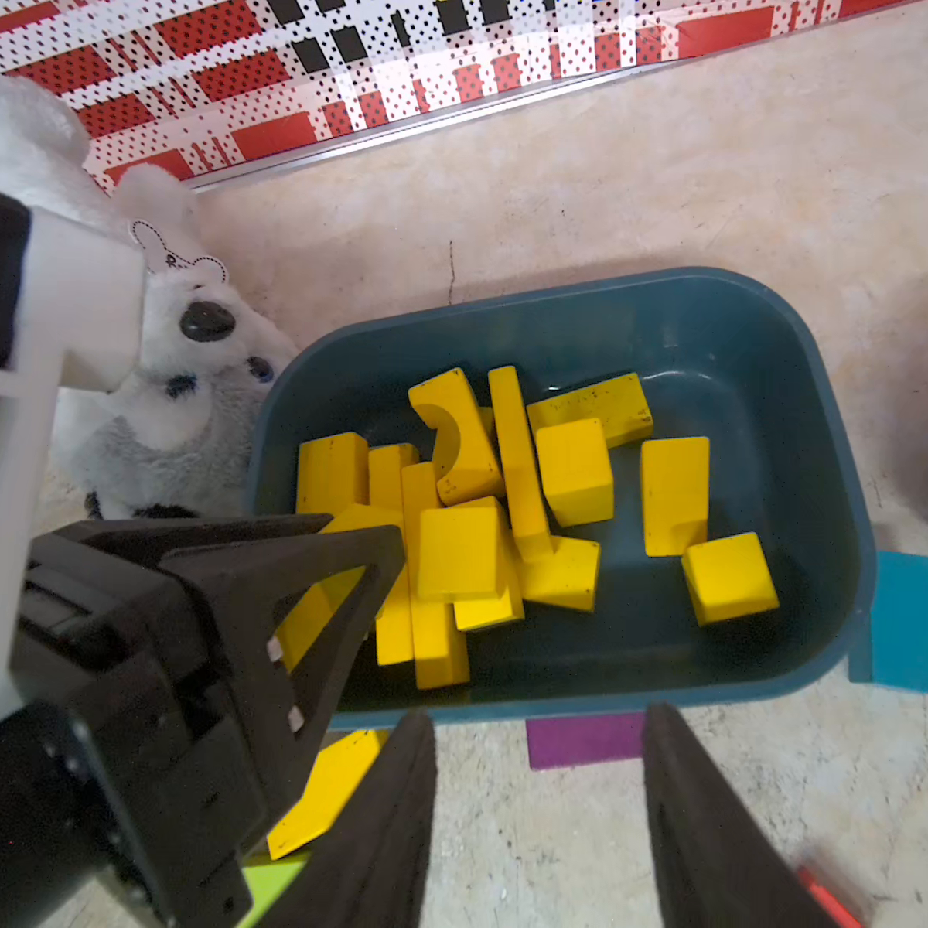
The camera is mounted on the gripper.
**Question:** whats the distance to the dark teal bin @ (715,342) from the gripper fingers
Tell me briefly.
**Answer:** That's about 21.4 centimeters.

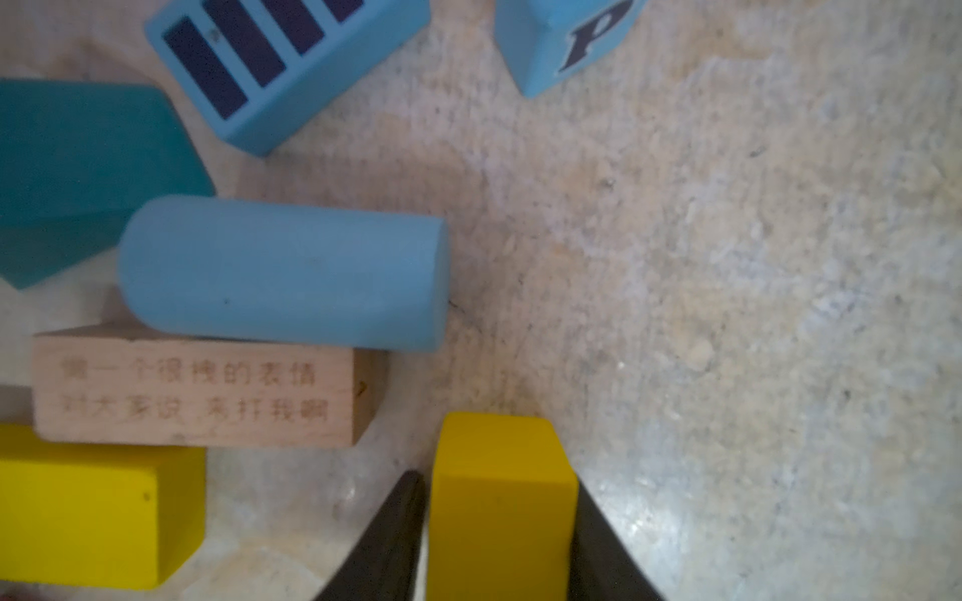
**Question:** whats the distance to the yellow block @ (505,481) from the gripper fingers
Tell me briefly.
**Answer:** That's about 2.9 centimeters.

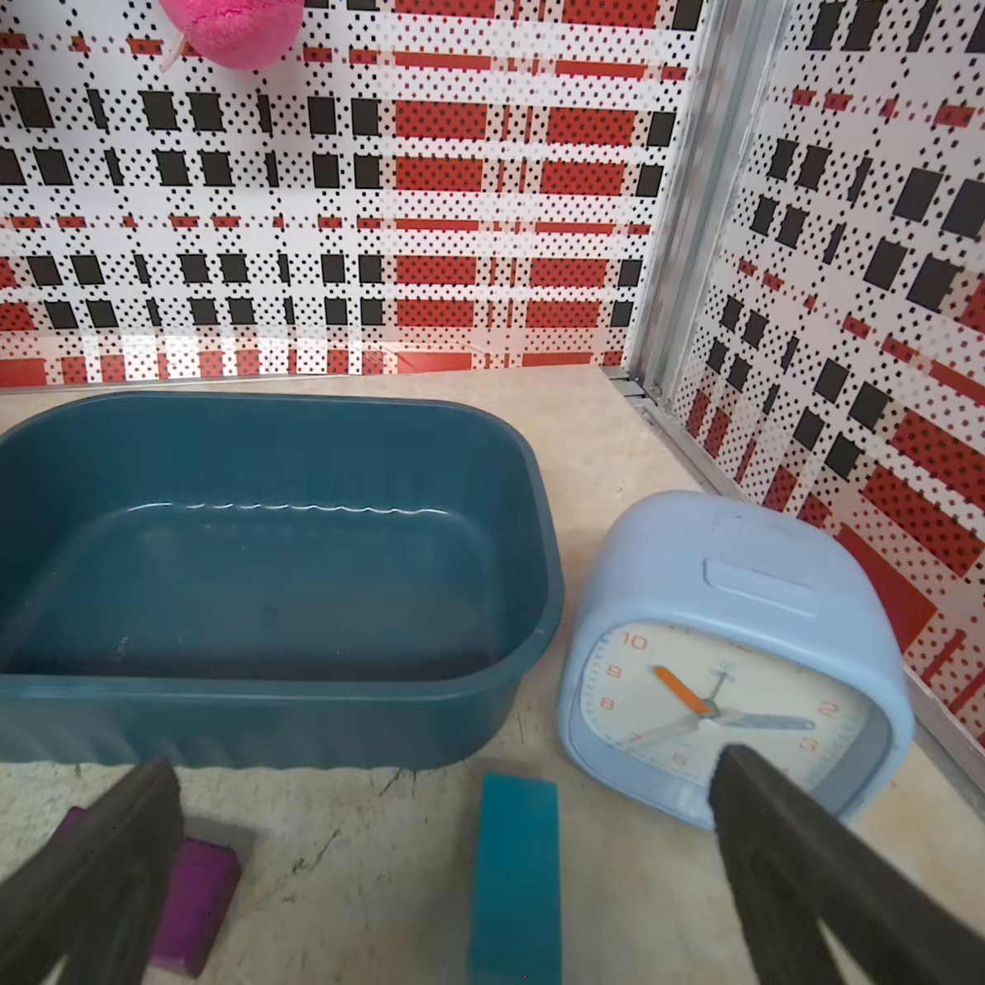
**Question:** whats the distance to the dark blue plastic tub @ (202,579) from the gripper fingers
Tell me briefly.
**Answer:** That's about 21.1 centimeters.

